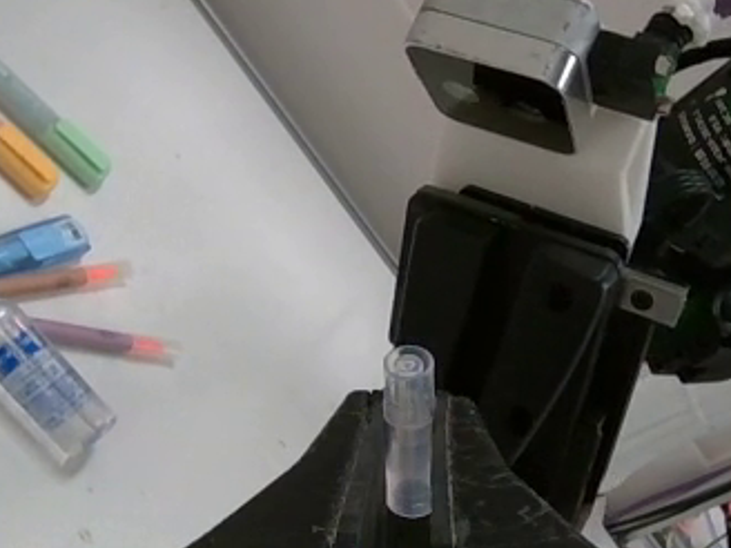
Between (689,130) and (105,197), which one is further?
(105,197)

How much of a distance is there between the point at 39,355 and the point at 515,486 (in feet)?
1.350

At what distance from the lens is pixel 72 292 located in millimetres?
540

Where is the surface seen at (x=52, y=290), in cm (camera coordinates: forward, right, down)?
(52.9, -18.2, 1.0)

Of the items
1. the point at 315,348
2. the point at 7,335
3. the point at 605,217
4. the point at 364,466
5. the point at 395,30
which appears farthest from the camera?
the point at 395,30

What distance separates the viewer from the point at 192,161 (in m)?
0.708

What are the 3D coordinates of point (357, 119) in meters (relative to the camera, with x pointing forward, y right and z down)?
(0.906, -0.006, -0.158)

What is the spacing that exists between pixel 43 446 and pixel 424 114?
1.758 feet

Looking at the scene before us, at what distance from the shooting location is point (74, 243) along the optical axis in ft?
1.780

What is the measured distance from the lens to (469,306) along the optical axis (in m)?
0.225

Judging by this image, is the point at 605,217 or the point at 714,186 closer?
the point at 605,217

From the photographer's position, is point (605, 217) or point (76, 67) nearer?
point (605, 217)

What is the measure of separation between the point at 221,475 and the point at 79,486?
0.104 metres

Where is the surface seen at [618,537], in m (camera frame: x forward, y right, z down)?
(0.962, 0.289, 0.302)

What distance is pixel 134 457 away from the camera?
513 mm

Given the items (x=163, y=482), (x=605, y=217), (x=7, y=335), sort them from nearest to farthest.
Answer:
(x=605, y=217) < (x=7, y=335) < (x=163, y=482)

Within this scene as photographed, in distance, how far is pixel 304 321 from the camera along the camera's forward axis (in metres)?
0.715

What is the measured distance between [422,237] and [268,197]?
1.816 feet

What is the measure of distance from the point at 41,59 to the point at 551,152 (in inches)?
19.64

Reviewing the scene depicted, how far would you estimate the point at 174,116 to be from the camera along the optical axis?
2.360 ft

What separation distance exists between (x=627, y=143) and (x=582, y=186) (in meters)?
0.016

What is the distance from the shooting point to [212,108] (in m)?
0.773

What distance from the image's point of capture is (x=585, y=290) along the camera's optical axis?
0.210 metres
